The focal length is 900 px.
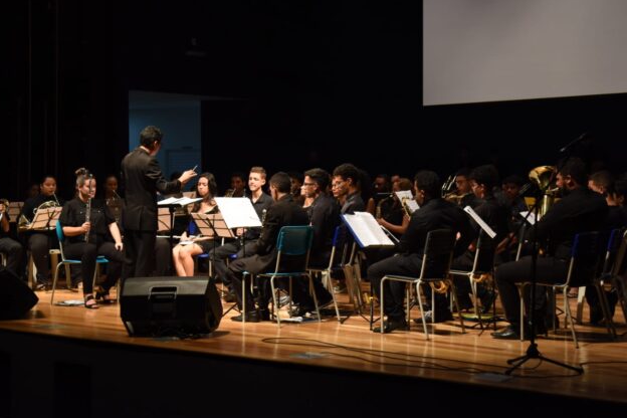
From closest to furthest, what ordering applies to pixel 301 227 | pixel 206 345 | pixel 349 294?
pixel 206 345
pixel 301 227
pixel 349 294

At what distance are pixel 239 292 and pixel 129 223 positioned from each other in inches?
41.6

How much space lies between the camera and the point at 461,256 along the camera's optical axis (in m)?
7.36

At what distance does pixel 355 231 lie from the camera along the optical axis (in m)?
6.52

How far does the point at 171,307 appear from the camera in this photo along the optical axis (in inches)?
239

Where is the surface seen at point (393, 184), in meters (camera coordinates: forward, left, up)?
(10.33, -0.92, 0.28)

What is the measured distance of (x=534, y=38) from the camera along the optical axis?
29.5ft

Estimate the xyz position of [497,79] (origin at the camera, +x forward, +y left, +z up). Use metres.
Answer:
(9.25, -1.90, 1.33)

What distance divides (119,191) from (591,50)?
6.44 meters

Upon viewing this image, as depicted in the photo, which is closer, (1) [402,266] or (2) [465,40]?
(1) [402,266]

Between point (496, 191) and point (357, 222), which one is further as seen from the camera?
point (496, 191)

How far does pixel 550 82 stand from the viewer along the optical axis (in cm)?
893

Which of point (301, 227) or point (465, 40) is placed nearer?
point (301, 227)

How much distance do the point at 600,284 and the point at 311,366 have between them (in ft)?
7.69

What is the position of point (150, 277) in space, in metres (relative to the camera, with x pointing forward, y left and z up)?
(6.22, 1.13, -0.48)

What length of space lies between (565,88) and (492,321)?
2.86 metres

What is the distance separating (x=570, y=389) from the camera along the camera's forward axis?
443 cm

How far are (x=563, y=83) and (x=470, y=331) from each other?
3.28 meters

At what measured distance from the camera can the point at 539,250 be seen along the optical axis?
6542mm

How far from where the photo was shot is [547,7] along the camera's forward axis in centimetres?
886

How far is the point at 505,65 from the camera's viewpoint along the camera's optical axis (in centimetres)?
920

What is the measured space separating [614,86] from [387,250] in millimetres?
2781

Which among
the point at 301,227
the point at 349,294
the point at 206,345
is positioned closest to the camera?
the point at 206,345
